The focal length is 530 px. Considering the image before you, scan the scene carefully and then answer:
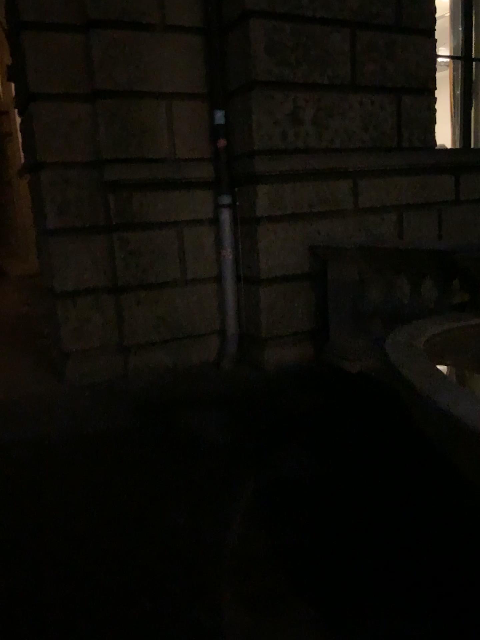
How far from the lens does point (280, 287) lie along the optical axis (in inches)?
178

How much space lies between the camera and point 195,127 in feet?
14.6

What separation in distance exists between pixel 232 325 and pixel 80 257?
1439 millimetres

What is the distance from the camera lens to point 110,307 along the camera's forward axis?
4.52 metres

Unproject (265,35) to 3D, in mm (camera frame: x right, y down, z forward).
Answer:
(203, -2169, 4168)

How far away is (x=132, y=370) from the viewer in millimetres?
4617

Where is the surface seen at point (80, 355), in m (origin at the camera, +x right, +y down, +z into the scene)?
(-1.35, 0.36, 4.54)

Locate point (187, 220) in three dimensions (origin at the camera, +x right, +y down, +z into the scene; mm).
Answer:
(-441, -797, 4582)

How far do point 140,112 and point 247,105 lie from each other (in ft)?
2.84

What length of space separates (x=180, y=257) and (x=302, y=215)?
1.11 m

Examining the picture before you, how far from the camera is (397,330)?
8.12ft

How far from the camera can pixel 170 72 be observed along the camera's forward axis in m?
4.30

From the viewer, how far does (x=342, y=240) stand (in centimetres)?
469

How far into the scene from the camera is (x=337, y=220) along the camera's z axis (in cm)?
466

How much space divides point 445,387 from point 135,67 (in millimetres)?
3608

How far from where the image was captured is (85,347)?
4535 mm

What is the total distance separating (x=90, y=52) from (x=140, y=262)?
1657mm

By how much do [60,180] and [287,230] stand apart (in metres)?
1.88
